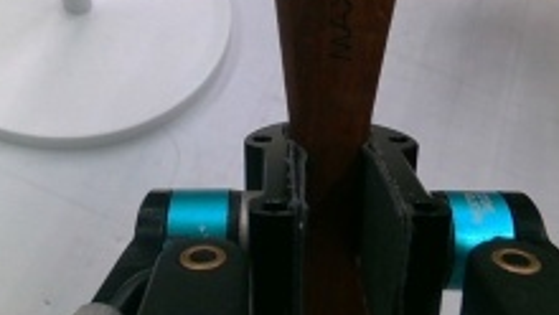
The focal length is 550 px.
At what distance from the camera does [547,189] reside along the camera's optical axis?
379mm

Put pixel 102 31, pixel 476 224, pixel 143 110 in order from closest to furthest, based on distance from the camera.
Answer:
pixel 476 224 → pixel 143 110 → pixel 102 31

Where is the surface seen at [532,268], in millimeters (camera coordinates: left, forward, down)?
(-30, 65, 13)

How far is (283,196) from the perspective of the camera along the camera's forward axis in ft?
0.256

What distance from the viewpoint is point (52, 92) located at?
331 mm

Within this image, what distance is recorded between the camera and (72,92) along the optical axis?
333 mm

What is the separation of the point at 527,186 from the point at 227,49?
225 mm

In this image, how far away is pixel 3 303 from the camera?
282 millimetres

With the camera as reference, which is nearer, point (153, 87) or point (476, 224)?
point (476, 224)

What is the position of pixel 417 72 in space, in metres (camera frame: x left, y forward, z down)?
(-0.102, 0.406, -0.063)

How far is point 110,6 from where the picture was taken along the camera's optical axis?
36.9 cm

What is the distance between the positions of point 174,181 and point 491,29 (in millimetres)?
285

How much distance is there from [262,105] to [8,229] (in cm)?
17.0

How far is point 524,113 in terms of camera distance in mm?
407

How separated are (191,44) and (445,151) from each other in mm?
187

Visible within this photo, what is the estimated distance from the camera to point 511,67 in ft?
1.400

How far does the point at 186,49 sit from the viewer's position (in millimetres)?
364

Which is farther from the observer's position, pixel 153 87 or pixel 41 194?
pixel 153 87

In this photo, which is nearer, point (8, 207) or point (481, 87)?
point (8, 207)

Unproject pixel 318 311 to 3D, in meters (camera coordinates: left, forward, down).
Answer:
(-0.007, 0.106, 0.029)

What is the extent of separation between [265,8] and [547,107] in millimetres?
224

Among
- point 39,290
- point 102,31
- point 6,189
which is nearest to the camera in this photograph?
point 39,290
